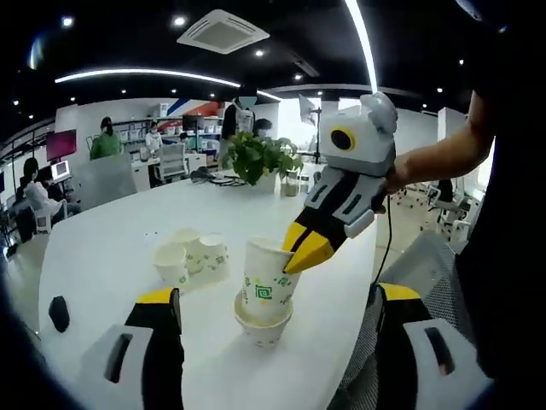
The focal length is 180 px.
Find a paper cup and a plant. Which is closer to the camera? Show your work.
Paper cup: at (268, 288), depth ≈ 16.3 cm
Plant: at (254, 155), depth ≈ 77.1 cm
Depths: 16.3 < 77.1
Closer to the camera: paper cup
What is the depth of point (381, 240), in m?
1.93
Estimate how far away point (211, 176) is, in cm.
112.6
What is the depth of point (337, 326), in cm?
24.2
